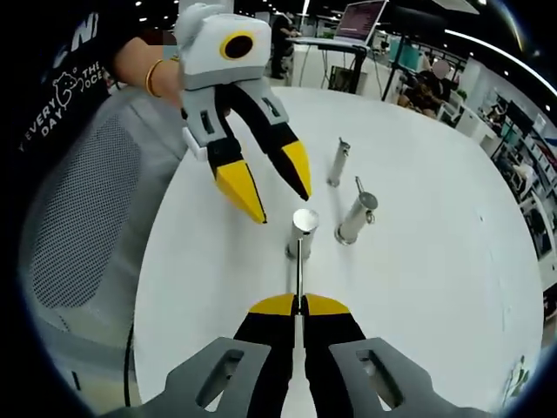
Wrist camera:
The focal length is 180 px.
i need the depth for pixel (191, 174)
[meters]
about 0.240 m
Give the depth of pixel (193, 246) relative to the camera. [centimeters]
about 18.0 cm
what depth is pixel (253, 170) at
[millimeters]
about 249 mm
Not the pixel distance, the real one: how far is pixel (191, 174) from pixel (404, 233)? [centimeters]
about 30.5 cm
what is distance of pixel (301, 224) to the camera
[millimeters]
about 128 mm
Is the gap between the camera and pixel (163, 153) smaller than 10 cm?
no
